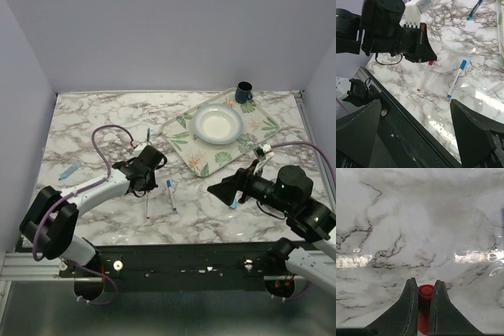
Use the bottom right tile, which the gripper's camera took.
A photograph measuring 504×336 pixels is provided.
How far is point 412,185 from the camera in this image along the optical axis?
187mm

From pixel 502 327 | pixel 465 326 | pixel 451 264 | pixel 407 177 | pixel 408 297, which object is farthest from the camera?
pixel 502 327

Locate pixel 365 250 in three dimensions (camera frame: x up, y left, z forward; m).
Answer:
(0.001, 0.043, 0.199)

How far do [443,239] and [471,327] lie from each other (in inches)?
4.94

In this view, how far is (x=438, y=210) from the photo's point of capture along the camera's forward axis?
7.60 inches

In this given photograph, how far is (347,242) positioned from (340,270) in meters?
0.024

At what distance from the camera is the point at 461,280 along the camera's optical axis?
8.28 inches

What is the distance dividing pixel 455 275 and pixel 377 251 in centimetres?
6.8

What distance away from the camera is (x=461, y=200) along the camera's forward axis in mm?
192

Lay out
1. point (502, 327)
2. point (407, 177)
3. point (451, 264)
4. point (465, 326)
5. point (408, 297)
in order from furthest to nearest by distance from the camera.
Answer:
point (502, 327) > point (451, 264) > point (407, 177) > point (408, 297) > point (465, 326)

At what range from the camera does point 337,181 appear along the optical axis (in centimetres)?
18.4

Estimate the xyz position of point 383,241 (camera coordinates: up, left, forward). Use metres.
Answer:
(0.008, 0.028, 0.198)

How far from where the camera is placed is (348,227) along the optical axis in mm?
193

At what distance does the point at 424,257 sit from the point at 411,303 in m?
0.100

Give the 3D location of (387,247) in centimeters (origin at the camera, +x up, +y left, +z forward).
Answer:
(0.3, 2.6, 19.9)

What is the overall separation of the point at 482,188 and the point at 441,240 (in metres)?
0.052

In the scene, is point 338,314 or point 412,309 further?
point 338,314

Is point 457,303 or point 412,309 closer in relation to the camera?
point 412,309

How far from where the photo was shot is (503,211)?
0.641 ft

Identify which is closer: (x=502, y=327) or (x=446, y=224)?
(x=446, y=224)

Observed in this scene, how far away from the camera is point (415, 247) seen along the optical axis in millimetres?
200

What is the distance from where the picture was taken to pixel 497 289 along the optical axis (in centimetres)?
21.5

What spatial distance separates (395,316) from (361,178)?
126mm
